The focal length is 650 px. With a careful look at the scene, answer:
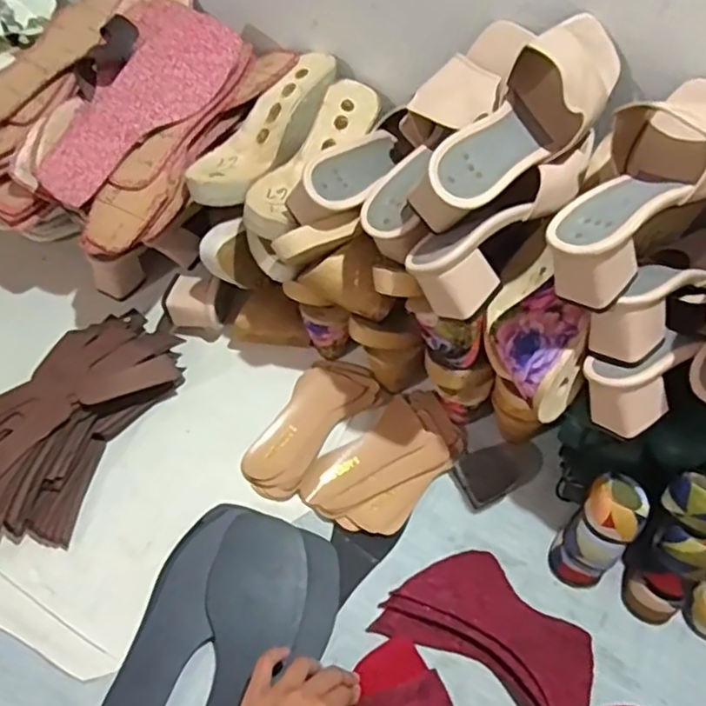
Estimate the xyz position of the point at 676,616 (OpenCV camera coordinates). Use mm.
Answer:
(316, 258, 637)

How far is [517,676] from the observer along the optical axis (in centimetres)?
57.0

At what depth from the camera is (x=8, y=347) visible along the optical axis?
0.790 meters

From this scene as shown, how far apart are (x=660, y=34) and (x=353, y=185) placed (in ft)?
0.934

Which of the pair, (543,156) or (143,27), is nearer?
(543,156)

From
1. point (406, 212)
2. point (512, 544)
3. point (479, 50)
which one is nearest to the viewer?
point (406, 212)

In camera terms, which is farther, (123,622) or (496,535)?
(496,535)

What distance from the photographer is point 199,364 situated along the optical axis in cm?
77.1

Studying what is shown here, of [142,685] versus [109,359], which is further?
[109,359]

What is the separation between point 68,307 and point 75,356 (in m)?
0.141

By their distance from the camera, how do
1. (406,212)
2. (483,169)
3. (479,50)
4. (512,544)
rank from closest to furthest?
(483,169)
(406,212)
(479,50)
(512,544)

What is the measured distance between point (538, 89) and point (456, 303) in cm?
20.2

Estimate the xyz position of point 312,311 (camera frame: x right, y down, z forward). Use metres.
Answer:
(-0.043, -0.044, 0.693)

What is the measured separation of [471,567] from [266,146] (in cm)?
48.5

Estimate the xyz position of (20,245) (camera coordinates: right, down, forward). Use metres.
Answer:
(-0.442, -0.143, 0.865)

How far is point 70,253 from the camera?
0.881 meters

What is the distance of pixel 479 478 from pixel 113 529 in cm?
37.6

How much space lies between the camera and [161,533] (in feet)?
2.131

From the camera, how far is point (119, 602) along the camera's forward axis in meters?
0.610

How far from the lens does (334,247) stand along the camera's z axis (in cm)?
62.2

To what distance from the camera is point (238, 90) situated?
719mm

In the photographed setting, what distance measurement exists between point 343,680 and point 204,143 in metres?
0.553

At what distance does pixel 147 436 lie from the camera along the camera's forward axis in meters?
0.717
